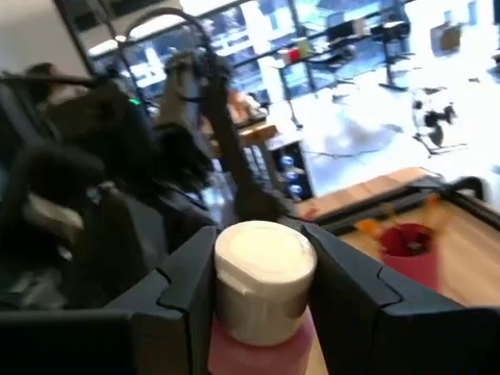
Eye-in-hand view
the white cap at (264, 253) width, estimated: 25 mm
